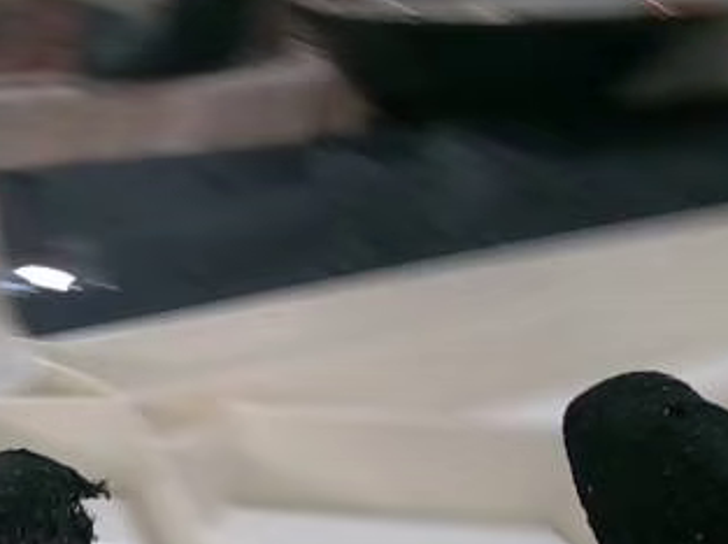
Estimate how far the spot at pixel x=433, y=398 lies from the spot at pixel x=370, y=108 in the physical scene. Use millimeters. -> approx 627 millimeters
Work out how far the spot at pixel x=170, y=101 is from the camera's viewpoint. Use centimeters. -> It's roughly 106.1 centimeters from the lens.
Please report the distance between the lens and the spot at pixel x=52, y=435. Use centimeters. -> It's about 28.5 centimeters away.
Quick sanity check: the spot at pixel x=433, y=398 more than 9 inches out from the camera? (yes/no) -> Yes
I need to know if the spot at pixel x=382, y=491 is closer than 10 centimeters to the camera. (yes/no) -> No
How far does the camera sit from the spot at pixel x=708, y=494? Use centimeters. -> The camera is 7.9 centimeters from the spot at pixel x=708, y=494.
